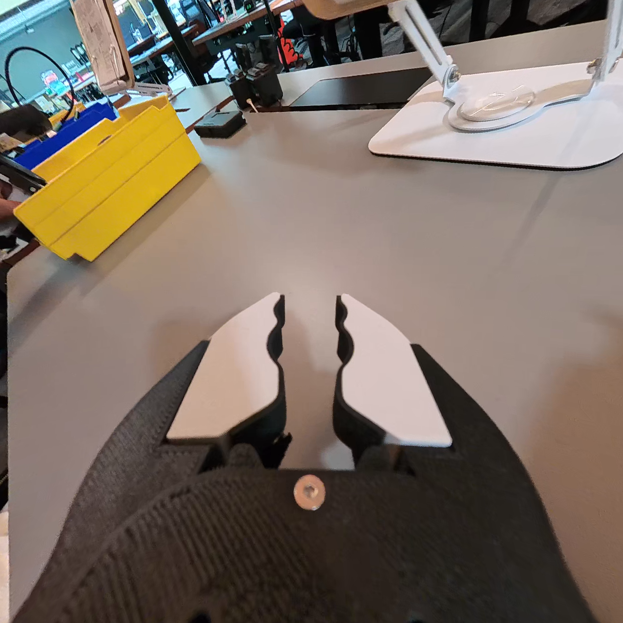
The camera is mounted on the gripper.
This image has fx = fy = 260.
camera distance: the grey table at pixel 371,236 less than the spot at pixel 62,94? Answer yes or no.
Yes
Tell me the distance from the viewpoint to the blue bin at pixel 67,128. Report lengths in inches. Reply in plain English.
Seen from the camera, the blue bin at pixel 67,128 lies at a depth of 24.3 inches.
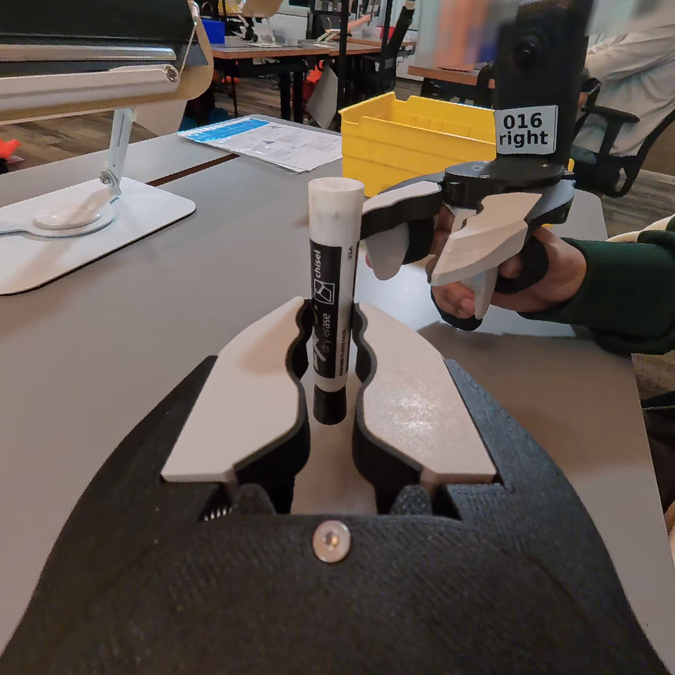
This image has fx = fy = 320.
camera distance: the spot at pixel 463,91 less than the yellow bin at pixel 409,144? Answer yes or no.
No
Tell me the distance from the viewpoint to the grey table at pixel 83,356. Report lengths in inches. Reply in plain English.
Seen from the camera, the grey table at pixel 83,356 lies at a depth of 9.1 inches.
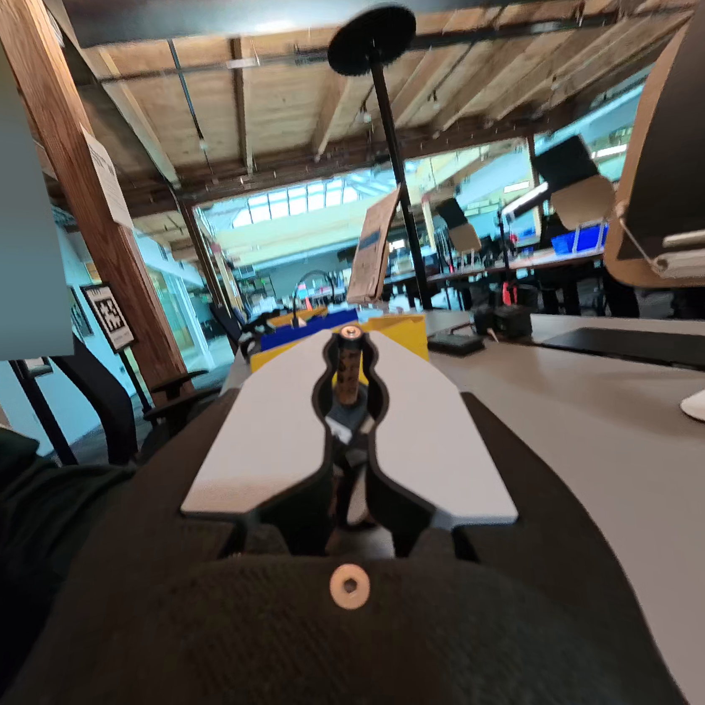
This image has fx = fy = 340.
camera distance: the battery at pixel 348,368 less than the table at pixel 559,430? Answer yes or no.
Yes
Tell me the distance from the viewpoint to the spot at pixel 605,378. Report lengths in inches. Reply in plain English.
Seen from the camera, the spot at pixel 605,378 lies at a depth of 16.2 inches.
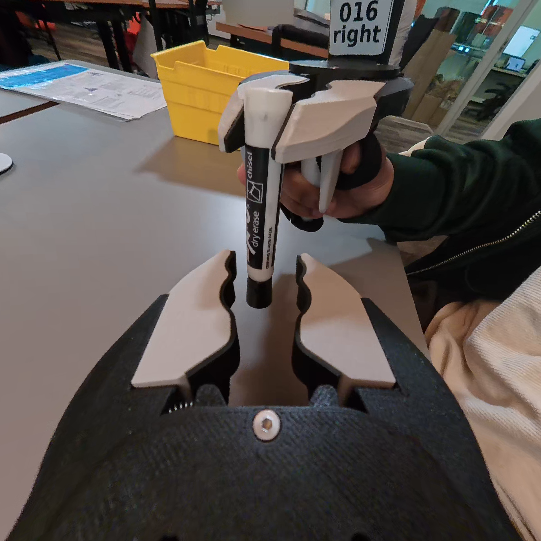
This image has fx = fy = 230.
camera distance: the spot at pixel 520,6 less than the grey table at pixel 88,204? Answer yes or no.
No
Tell me the distance from the viewpoint to the spot at pixel 387,52. Report lengths in inches. Reply in plain English.
Seen from the camera, the spot at pixel 387,52 lies at a depth of 6.1 inches.
